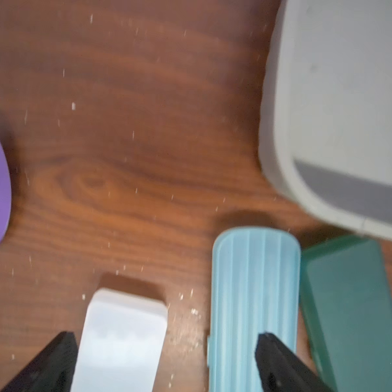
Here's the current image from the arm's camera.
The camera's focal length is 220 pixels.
fingertips—the ribbed light-blue case near (254,305) distance? Reply in plain English.
13.2 centimeters.

Describe the move, relative to the hand, that would put the fingertips at the translucent white case near (123,340). Reply in plain English.
Move the gripper 3.6 centimeters left, 8.9 centimeters down and 5.6 centimeters forward.

